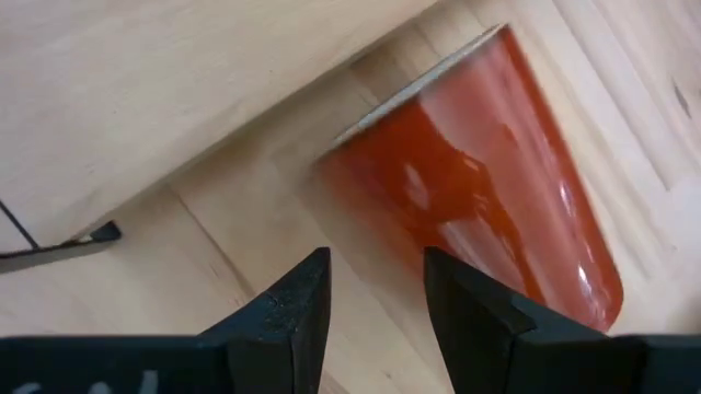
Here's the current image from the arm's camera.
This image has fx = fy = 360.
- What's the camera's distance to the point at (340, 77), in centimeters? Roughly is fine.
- The point at (340, 77) sits about 20 centimeters away.
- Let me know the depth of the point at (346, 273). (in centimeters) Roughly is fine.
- The depth is 20 centimeters.
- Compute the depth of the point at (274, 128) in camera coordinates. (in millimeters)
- Approximately 191 millimeters.
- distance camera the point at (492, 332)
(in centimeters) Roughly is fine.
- The camera is 7 centimeters from the point at (492, 332).
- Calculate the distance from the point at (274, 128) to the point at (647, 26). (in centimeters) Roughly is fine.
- Looks like 29 centimeters.
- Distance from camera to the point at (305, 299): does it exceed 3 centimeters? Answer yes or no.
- Yes.
